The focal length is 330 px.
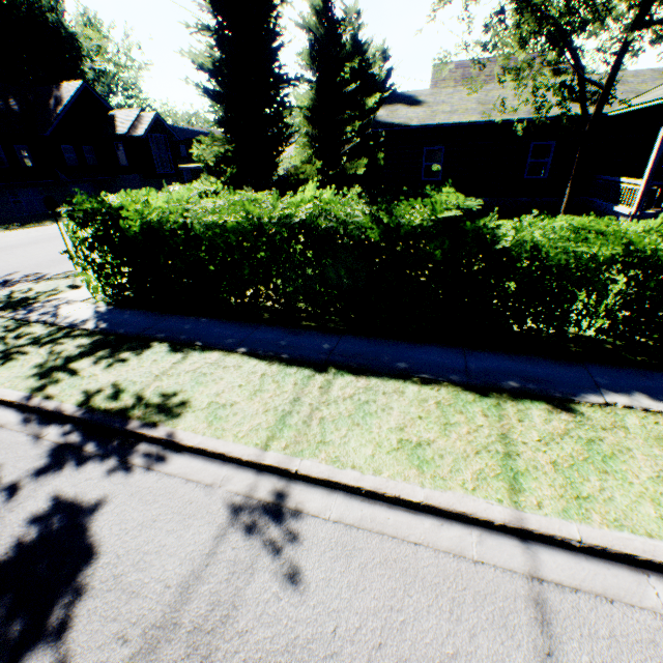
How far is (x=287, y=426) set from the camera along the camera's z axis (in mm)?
4254

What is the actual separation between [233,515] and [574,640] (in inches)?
115

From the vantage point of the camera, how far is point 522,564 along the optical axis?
2844mm

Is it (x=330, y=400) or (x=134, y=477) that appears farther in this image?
(x=330, y=400)

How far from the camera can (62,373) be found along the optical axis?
5539 mm

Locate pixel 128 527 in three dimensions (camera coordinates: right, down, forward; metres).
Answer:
(-1.98, 1.92, 3.24)

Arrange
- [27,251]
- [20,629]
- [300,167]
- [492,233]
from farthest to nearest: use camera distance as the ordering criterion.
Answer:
[27,251] → [300,167] → [492,233] → [20,629]

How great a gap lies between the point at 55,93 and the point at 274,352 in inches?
1607

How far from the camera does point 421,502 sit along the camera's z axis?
3275 mm

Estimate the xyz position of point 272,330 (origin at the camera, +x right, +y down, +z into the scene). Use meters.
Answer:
(-1.18, -0.01, 6.69)

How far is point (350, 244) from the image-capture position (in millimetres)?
5758

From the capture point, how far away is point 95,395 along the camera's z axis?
4977 millimetres

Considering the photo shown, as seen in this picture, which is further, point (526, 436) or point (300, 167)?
point (300, 167)

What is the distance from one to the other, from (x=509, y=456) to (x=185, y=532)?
347cm

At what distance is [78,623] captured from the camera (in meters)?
2.57

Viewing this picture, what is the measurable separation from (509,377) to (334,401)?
270 centimetres

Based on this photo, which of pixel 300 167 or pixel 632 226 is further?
pixel 300 167

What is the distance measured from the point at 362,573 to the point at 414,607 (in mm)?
464

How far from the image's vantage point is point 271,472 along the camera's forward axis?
3.77 metres

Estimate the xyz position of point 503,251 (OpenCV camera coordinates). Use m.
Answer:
(2.75, -1.28, 5.29)

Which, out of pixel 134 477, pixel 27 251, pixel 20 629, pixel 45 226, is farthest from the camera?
pixel 45 226

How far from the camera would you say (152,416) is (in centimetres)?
450

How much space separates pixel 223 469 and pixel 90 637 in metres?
1.61
